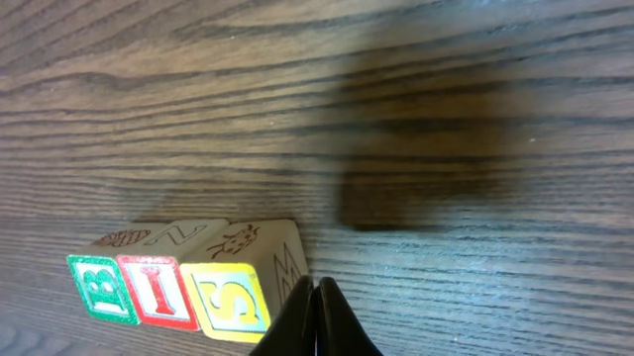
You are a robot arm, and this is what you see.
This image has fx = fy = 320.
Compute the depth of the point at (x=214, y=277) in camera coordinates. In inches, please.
Close to 3.9 in.
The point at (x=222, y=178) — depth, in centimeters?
It's about 12.5 cm away.
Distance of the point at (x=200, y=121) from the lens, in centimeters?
It's about 12.0 cm away.
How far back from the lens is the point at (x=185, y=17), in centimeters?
Roughly 11.0 cm from the viewpoint.
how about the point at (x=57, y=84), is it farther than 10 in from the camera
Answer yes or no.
No
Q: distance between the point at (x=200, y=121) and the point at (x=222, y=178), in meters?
Straight line: 0.023 m.
